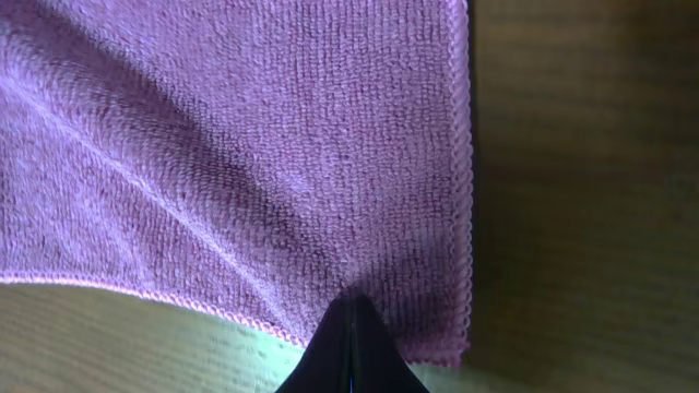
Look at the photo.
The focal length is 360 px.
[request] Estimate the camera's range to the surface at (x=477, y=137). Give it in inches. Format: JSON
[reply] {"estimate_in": 3.3}
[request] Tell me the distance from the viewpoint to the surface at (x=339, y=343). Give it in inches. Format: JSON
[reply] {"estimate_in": 2.7}
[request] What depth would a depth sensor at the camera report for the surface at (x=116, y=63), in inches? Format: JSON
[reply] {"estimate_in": 4.2}
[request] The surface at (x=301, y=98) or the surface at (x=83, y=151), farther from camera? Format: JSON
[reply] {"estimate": "surface at (x=83, y=151)"}
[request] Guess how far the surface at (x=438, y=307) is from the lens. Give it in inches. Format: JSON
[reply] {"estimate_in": 3.5}
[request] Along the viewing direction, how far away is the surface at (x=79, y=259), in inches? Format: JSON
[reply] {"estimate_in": 4.7}
